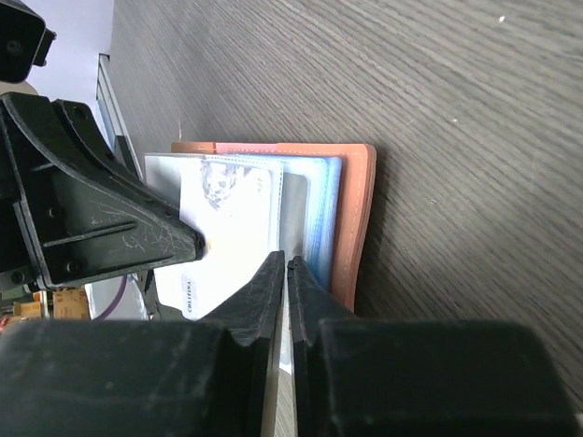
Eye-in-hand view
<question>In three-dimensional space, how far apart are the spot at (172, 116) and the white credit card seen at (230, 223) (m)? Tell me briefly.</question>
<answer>Best guess: 0.17 m.</answer>
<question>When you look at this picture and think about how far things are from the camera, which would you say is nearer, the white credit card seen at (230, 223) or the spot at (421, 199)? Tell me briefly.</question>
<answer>The spot at (421, 199) is in front.</answer>
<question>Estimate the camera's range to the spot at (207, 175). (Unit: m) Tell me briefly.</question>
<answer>That's 0.17 m.</answer>
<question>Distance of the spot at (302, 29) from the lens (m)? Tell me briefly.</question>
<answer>I'd estimate 0.15 m.</answer>
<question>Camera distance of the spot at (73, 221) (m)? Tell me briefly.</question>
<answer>The camera is 0.19 m from the spot at (73, 221).</answer>
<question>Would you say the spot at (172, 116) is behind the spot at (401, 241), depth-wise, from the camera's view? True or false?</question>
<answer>true</answer>
